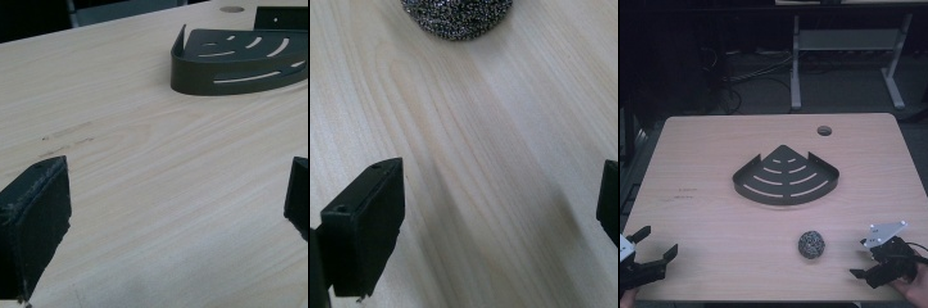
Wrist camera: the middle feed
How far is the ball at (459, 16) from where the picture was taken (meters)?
0.125
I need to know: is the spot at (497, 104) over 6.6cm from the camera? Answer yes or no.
yes
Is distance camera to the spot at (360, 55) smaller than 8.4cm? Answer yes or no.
no
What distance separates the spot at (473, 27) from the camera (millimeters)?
134
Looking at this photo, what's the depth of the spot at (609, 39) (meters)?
0.142
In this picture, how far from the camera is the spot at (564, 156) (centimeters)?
12.6
